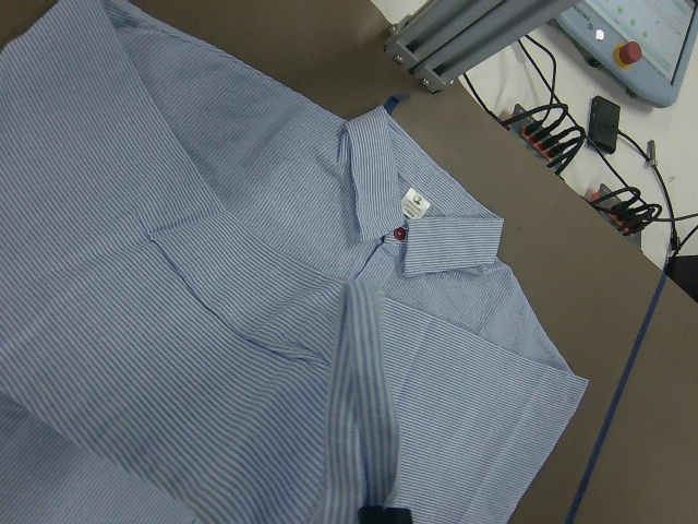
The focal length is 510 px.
**Question:** what depth is the spot at pixel (x=37, y=161) at
1) 34cm
2) 70cm
**Answer:** 1

**Question:** How far away from the viewer does the spot at pixel (x=109, y=228) sit?
1) 78cm
2) 17cm
3) 36cm
4) 8cm
**Answer:** 3

**Question:** Can you tell how far the spot at pixel (x=568, y=502) is from the camera?
1) 53cm
2) 25cm
3) 11cm
4) 115cm
**Answer:** 1

**Question:** The spot at pixel (x=79, y=319) is less than 70cm from camera, true?
1) Yes
2) No
**Answer:** 1

**Question:** The spot at pixel (x=580, y=199) vs the spot at pixel (x=344, y=32), which is nearer the lens?
1) the spot at pixel (x=580, y=199)
2) the spot at pixel (x=344, y=32)
**Answer:** 2

**Question:** What depth does the camera see the spot at pixel (x=118, y=210) at?
1) 36cm
2) 130cm
3) 247cm
4) 69cm
**Answer:** 1

